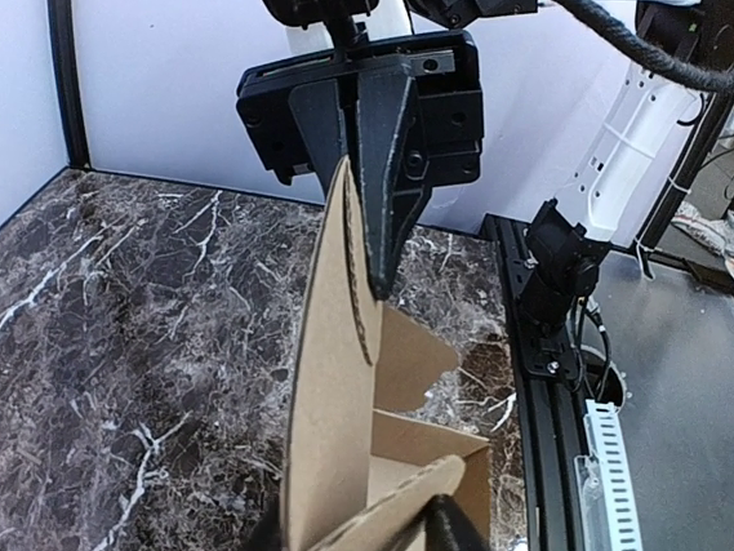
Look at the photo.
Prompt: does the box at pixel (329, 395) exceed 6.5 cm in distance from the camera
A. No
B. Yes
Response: B.

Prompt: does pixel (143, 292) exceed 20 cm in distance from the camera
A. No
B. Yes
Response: B.

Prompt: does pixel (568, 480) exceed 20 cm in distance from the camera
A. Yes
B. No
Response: A.

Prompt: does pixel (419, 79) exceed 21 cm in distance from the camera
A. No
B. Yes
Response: A.

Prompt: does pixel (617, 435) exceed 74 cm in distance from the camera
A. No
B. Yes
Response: A.

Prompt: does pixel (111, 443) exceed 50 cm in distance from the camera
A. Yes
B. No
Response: B.

